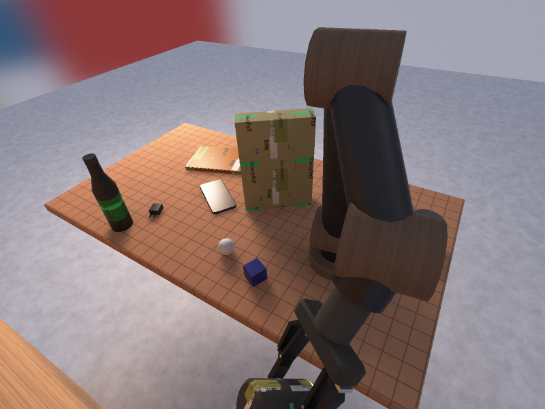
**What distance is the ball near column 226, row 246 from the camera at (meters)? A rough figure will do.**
0.77m.

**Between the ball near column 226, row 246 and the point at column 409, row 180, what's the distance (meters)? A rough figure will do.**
2.02m.

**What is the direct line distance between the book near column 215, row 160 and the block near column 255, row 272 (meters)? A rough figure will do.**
0.55m.

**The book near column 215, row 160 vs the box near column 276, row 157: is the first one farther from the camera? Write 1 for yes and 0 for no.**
1

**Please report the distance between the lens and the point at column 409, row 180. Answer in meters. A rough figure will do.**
2.39m.

